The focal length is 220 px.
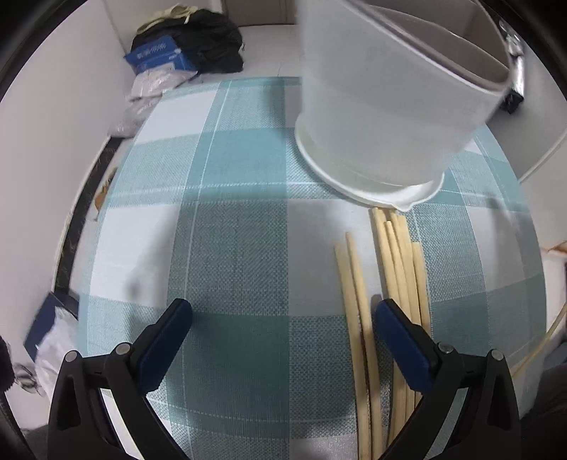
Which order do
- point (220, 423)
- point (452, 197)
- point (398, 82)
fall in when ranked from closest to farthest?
point (398, 82), point (220, 423), point (452, 197)

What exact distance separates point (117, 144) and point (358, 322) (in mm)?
1130

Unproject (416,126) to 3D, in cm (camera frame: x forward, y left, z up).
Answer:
(6.5, -5.2, 4.5)

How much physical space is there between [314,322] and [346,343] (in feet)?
0.068

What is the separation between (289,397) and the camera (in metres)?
0.092

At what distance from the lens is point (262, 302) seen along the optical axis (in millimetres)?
111

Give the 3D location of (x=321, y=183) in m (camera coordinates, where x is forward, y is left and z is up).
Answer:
(0.136, -0.025, 0.037)

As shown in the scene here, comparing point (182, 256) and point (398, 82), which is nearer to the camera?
point (398, 82)

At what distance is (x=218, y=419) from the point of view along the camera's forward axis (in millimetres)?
86

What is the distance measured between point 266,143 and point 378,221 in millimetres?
96

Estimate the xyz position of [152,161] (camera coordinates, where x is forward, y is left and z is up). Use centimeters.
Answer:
(14.8, 10.8, 6.6)

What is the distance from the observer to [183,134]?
0.158 metres

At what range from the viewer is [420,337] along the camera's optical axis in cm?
6.9

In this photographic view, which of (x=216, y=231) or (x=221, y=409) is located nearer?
(x=221, y=409)

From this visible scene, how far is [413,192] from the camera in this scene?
11.8 centimetres

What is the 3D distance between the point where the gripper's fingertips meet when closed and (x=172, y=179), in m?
0.114

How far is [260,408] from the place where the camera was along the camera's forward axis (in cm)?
9.0

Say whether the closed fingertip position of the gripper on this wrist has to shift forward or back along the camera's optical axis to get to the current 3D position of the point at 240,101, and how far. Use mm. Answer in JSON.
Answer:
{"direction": "forward", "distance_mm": 42}

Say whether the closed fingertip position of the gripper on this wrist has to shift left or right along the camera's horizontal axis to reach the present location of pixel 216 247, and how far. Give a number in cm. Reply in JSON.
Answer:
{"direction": "left", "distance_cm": 3.8}

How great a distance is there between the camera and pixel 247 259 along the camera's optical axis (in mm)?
120

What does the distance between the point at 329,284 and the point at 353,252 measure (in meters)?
0.024

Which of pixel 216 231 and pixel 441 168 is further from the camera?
pixel 216 231

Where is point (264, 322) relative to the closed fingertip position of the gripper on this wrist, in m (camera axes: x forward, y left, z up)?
(-0.023, 0.009, -0.007)

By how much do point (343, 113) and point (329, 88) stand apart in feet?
0.041

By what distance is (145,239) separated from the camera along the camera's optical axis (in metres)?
0.124

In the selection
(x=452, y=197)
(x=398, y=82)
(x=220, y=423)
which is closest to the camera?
(x=398, y=82)

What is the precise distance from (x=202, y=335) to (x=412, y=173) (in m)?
0.140
